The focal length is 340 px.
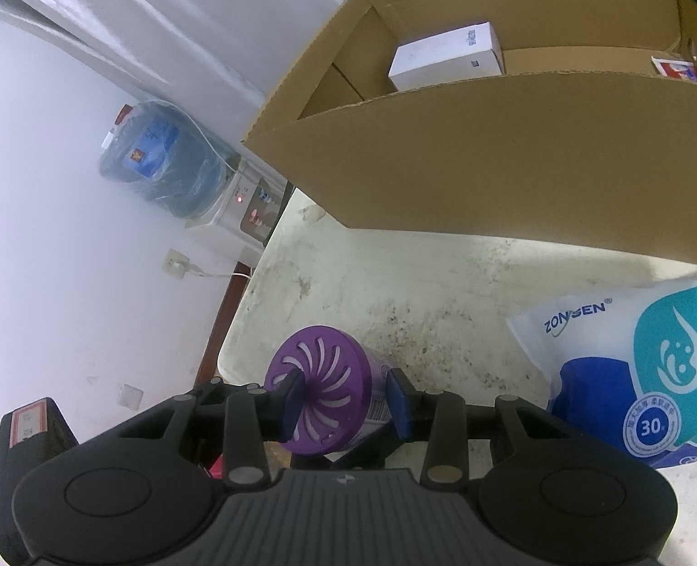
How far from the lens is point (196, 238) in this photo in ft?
3.64

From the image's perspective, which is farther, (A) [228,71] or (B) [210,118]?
(B) [210,118]

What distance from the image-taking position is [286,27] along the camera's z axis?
456mm

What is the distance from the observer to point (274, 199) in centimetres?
111.0

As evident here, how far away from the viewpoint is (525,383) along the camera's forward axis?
0.487ft

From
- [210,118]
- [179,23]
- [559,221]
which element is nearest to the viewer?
[559,221]

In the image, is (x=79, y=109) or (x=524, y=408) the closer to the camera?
(x=524, y=408)

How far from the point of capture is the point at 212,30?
48.1 centimetres

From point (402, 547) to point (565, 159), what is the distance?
133mm

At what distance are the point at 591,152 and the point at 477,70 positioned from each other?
0.18 metres

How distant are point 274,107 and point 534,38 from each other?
0.24m

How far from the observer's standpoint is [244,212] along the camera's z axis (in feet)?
3.41

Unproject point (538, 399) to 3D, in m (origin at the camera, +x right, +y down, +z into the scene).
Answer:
(0.093, 0.056, 0.141)

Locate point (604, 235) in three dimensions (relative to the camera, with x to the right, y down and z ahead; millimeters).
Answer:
(128, -25, 135)

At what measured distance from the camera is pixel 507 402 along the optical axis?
8.3cm

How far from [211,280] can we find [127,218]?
41.1cm

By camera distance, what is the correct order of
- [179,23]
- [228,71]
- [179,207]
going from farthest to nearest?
[179,207] → [228,71] → [179,23]

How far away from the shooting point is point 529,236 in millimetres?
170

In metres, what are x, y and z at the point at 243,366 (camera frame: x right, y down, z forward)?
(-0.091, 0.072, 0.279)

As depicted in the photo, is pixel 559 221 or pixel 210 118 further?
pixel 210 118

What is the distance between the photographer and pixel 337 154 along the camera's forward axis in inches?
6.66

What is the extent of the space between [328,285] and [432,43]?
235 mm

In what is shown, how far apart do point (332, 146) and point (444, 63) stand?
15.3 centimetres
